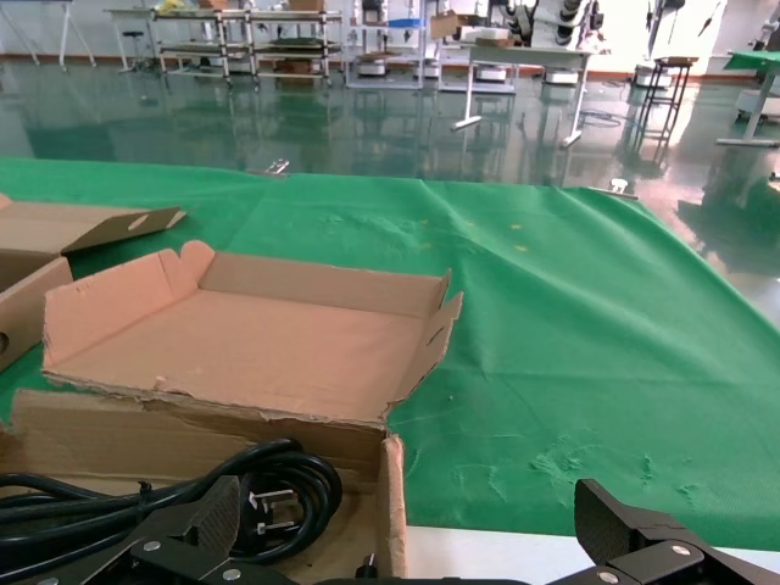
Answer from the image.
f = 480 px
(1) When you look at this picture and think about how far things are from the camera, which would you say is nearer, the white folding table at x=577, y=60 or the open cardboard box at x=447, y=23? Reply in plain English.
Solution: I'd say the white folding table.
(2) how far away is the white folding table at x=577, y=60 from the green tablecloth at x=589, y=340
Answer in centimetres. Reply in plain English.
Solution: It's about 270.4 cm.
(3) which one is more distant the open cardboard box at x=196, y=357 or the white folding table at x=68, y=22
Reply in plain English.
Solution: The white folding table is more distant.
